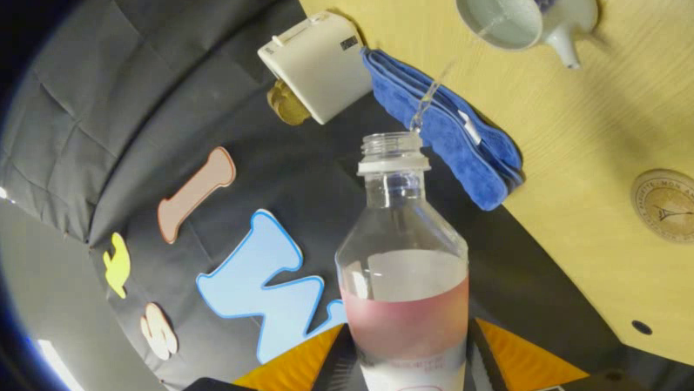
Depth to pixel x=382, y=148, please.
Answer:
10.5 centimeters
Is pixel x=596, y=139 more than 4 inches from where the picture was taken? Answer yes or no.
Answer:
yes
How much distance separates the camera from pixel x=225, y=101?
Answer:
62.6 centimeters
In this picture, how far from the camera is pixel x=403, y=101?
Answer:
44.4 centimeters
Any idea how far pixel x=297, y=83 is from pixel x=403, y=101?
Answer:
18.9 centimeters
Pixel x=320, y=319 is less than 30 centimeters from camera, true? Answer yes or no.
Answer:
no
